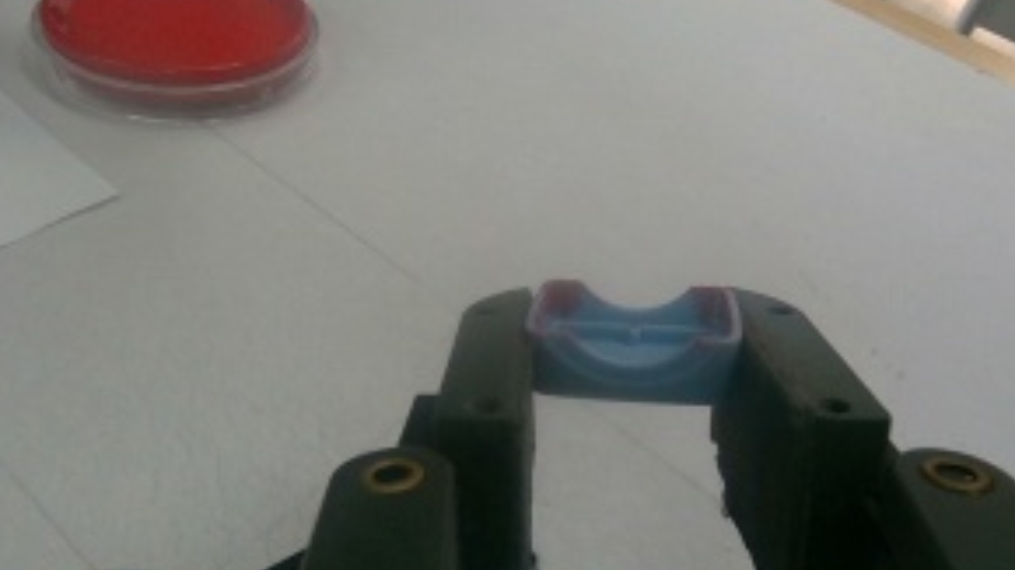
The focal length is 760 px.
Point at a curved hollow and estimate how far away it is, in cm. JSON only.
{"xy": [631, 340], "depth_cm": 8.2}
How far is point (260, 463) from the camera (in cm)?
15.0
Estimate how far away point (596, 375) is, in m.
0.080
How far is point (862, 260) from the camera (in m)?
0.236
